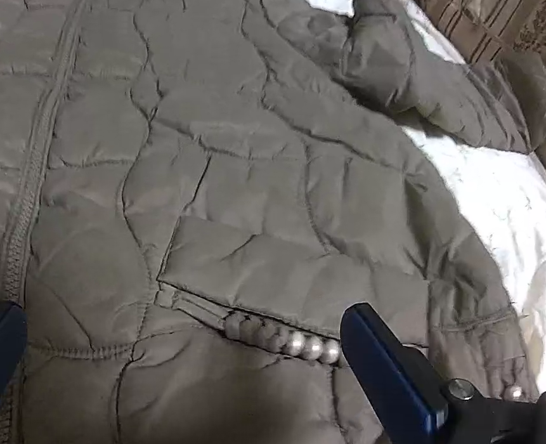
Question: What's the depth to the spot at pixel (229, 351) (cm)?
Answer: 15.2 centimeters

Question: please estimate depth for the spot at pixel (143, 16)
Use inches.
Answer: 11.5 inches

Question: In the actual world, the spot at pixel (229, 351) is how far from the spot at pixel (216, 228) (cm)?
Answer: 5.8 centimeters

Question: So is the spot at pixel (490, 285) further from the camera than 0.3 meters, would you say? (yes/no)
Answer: No

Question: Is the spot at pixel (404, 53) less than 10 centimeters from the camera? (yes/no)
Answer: No

